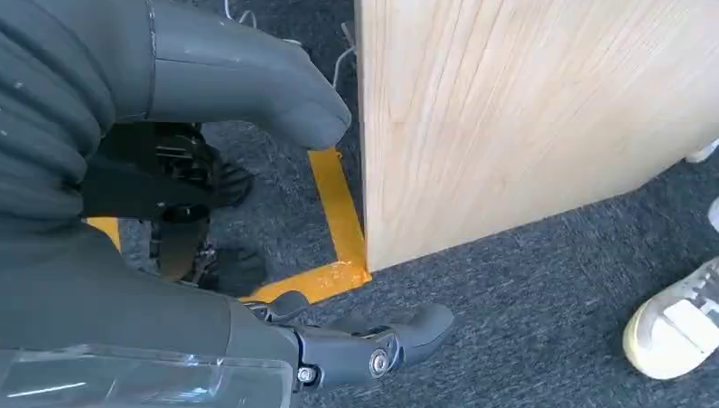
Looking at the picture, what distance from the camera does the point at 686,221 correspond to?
81.7 cm

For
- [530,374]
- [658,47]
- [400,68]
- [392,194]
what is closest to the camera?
[400,68]

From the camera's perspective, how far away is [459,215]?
603 mm

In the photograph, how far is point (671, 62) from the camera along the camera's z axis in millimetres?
368

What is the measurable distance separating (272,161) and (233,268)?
249 mm

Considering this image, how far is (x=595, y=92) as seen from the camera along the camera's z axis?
0.376 m

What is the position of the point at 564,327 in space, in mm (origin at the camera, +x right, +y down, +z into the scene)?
(378, 228, 723)

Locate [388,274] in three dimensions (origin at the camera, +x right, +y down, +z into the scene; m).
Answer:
(0.056, 0.136, 0.752)

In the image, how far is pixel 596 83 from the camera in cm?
36.0

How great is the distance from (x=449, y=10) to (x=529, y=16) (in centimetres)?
6.3

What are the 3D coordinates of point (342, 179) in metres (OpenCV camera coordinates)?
(-0.037, -0.052, 0.850)

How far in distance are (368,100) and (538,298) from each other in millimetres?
622

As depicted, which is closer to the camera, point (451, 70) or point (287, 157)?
point (451, 70)

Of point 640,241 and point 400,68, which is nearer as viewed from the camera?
point 400,68

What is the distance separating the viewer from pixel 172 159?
363 millimetres

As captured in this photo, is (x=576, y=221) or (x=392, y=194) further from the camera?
(x=576, y=221)

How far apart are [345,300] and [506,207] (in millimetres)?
331

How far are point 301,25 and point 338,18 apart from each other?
9.8 cm

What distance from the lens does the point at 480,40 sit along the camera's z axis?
10.21 inches

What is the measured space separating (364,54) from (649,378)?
0.796m

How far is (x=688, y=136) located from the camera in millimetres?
587

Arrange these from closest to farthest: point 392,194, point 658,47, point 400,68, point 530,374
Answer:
point 400,68 < point 658,47 < point 392,194 < point 530,374

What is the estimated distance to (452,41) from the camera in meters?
0.251
